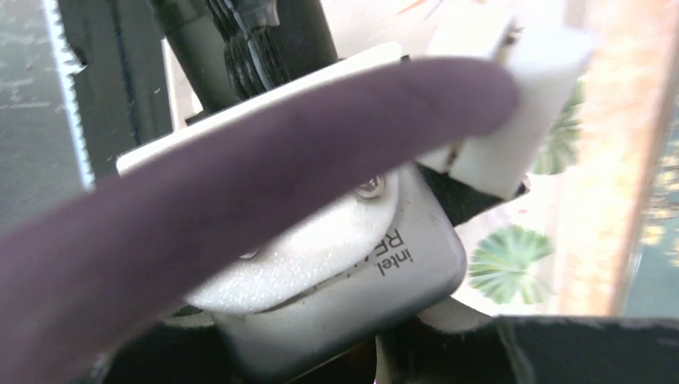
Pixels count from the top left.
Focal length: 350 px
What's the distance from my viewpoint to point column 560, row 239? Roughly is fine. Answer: The depth is 27 cm.
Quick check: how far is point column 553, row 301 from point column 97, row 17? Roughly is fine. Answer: Looks like 45 cm.
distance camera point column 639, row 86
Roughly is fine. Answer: 24 cm from the camera.
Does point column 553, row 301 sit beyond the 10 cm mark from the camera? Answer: Yep
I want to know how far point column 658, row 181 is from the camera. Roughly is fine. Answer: Maybe 25 cm.
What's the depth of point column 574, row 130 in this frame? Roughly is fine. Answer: About 25 cm.
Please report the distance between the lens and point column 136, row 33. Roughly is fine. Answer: I'd estimate 29 cm.
